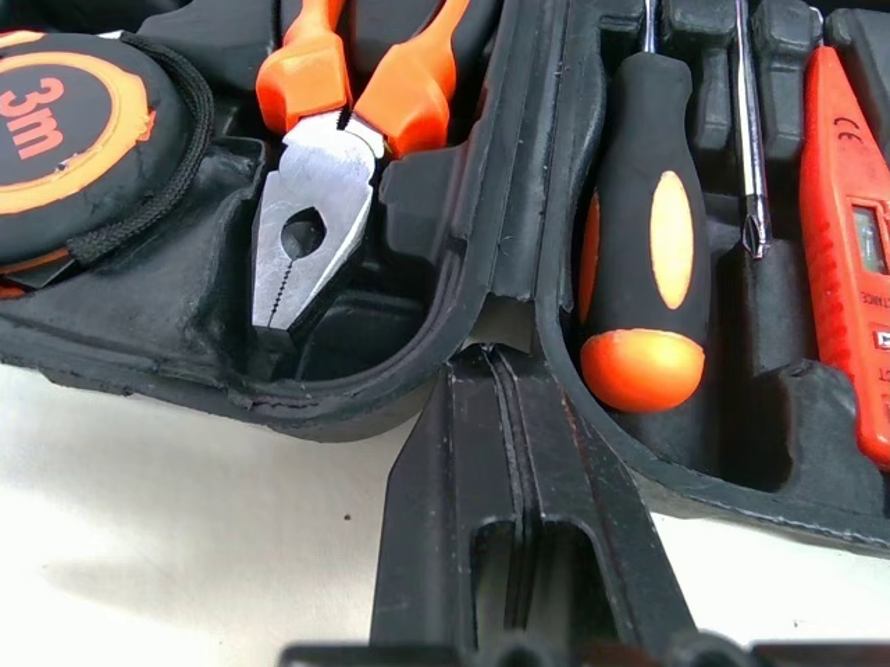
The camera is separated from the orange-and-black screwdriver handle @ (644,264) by 10.5 centimetres.
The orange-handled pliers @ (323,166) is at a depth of 10.9 centimetres.
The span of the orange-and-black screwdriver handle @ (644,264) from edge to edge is 2.3 centimetres.
